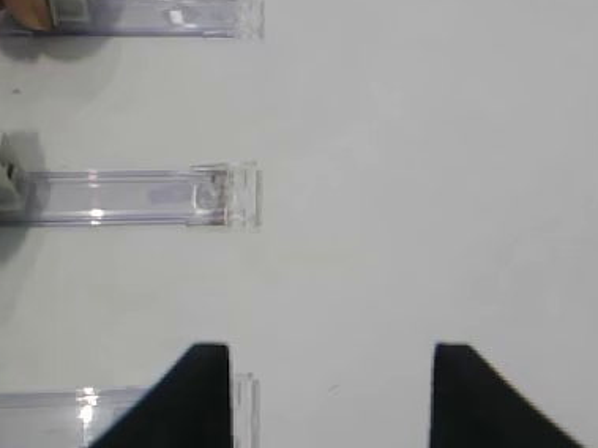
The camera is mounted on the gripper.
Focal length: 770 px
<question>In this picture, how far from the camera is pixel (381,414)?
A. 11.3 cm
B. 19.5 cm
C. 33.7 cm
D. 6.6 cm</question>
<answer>C.</answer>
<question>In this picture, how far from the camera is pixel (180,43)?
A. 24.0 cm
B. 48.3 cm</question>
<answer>B.</answer>
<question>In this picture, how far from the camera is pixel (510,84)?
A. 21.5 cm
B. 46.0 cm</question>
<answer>B.</answer>
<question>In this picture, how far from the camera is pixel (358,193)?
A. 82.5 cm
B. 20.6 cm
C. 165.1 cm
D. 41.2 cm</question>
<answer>D.</answer>
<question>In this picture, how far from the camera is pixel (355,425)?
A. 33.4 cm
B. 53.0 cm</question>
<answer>A.</answer>
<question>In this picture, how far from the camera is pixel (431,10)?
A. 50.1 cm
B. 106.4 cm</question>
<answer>A.</answer>
